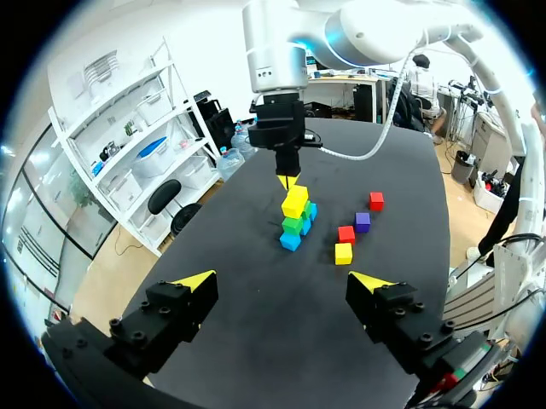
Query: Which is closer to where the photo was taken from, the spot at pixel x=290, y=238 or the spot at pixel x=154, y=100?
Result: That's the spot at pixel x=290, y=238.
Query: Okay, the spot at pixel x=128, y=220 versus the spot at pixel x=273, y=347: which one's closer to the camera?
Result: The closer one is the spot at pixel x=273, y=347.
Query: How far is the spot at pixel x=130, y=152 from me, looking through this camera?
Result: Estimated at 1245 millimetres.
